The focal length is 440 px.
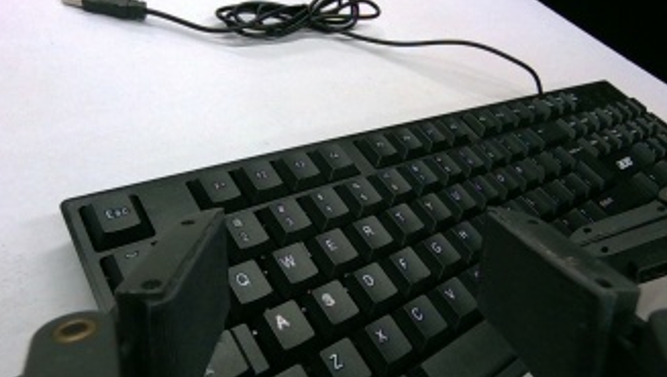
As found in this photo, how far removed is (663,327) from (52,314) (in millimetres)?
158

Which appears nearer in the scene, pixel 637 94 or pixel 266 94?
pixel 266 94

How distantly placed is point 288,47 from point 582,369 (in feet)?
0.902

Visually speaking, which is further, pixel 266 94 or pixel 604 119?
pixel 604 119

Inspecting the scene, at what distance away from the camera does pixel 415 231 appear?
7.30 inches

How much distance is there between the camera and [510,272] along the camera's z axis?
8.7 centimetres

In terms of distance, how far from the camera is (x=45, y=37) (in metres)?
0.233

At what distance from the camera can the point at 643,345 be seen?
2.44 inches

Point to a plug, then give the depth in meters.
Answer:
(103, 1), 0.260 meters

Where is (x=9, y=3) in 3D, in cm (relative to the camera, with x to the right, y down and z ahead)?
(-18.1, -10.4, 24.5)

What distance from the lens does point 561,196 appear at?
24.0 cm

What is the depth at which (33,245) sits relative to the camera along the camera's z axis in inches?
5.96

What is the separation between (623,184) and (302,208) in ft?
0.702

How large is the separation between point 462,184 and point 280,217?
10.0 cm

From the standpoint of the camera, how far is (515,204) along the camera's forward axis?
22.2cm

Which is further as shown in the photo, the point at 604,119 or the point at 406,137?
the point at 604,119

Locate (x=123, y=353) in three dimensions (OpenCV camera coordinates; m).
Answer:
(-0.030, 0.024, 0.062)

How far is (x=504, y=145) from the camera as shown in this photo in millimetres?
260
